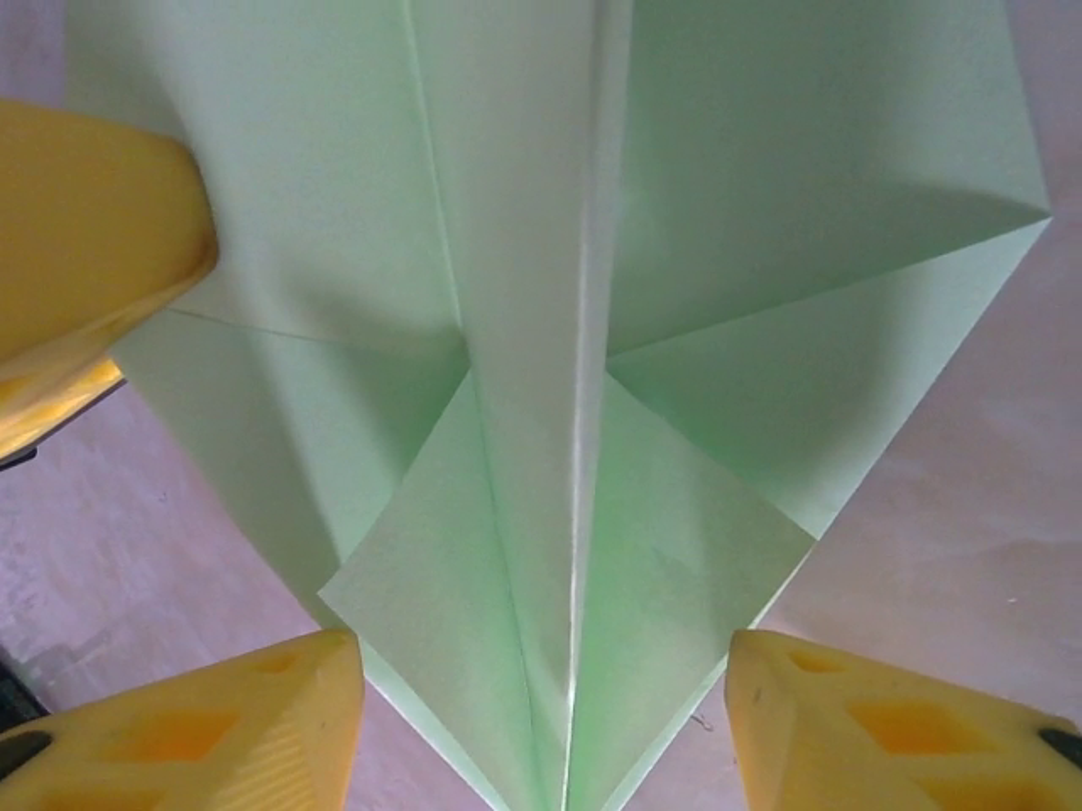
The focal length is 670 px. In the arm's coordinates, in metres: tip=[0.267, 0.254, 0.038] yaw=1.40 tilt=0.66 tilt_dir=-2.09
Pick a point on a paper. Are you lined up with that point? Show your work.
Paper: at (753, 212)
Where the gripper would land if lowered vertically: (546, 662)
Offset right in the picture ≈ 0.019 m
Offset up in the picture ≈ 0.061 m
Picture right, in the arm's axes = (cos(yaw), sin(yaw)) = (cos(1.40), sin(1.40)) = (0.170, 0.985)
Picture up, in the arm's axes = (-sin(yaw), cos(yaw)) = (-0.985, 0.170)
Move = offset right × picture right + offset up × picture up = 0.019 × (0.170, 0.985) + 0.061 × (-0.985, 0.170) = (-0.057, 0.029) m
New position = tip + move = (0.267, 0.254) + (-0.057, 0.029) = (0.210, 0.283) m
Distance to move = √((-0.057)² + 0.029²) = 0.064 m
Lined up (within 0.02 m)? 0.064 ≥ 0.02, so no
